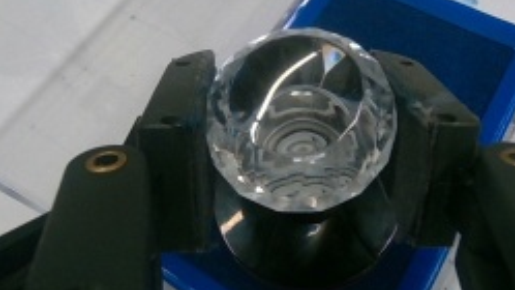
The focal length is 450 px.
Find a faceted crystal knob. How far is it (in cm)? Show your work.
Position in the image: (300, 96)
Endpoints: (300, 30), (300, 212)
Span in pixels = 212 − 30 = 182 px
Physical span ≈ 4.1 cm
Depth = focal length × physical span / span in pixels = 450 × 4.1 / 182 = 10.1 cm
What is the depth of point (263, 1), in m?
0.189
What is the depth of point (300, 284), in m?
0.112
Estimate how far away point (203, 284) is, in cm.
12.6
